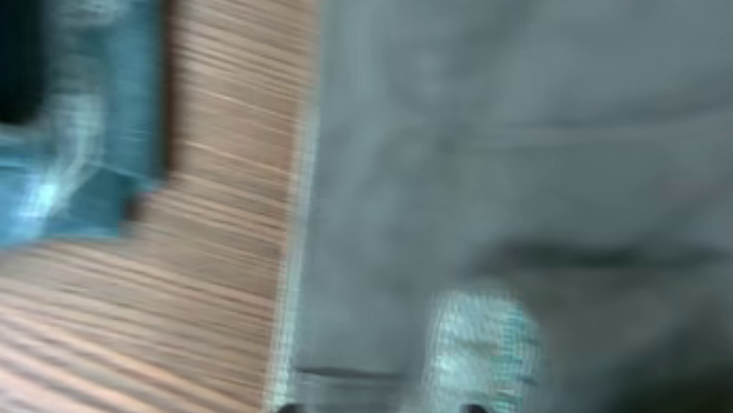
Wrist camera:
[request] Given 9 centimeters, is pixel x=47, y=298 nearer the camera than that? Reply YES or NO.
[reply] NO.
